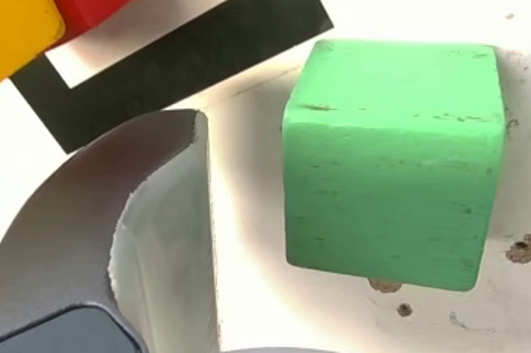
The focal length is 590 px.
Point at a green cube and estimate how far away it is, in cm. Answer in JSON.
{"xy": [392, 124], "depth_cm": 11.0}
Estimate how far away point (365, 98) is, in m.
0.117
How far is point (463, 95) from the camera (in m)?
0.114
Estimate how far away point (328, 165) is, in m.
0.118
